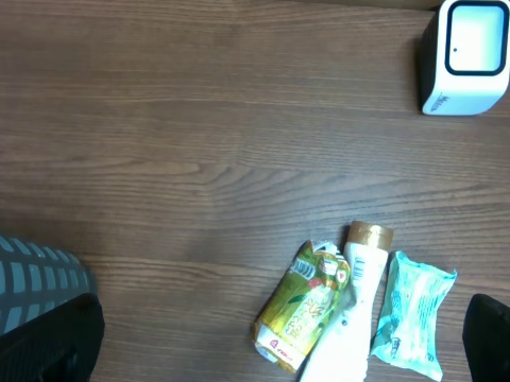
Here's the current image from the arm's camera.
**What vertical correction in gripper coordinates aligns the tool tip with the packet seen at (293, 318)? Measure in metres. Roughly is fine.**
Go 0.20 m down.

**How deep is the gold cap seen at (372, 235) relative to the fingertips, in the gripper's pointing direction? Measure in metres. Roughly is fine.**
Approximately 0.25 m.

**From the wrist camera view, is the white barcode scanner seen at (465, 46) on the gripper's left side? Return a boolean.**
false

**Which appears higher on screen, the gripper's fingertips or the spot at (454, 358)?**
In the 2D image, the gripper's fingertips appear higher than the spot at (454, 358).

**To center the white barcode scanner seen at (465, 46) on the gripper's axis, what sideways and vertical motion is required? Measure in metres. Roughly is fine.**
You'd move 0.22 m right and 0.05 m up.

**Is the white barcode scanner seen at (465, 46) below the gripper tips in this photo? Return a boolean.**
False.

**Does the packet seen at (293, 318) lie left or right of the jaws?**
Looks like right.

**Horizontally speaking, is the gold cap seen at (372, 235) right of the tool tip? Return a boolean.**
true

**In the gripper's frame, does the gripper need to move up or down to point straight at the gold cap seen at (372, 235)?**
Go down.

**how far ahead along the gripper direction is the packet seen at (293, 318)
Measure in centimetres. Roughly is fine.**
Around 19 cm to go.

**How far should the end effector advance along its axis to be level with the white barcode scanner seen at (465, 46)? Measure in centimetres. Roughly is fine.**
The white barcode scanner seen at (465, 46): 37 cm.

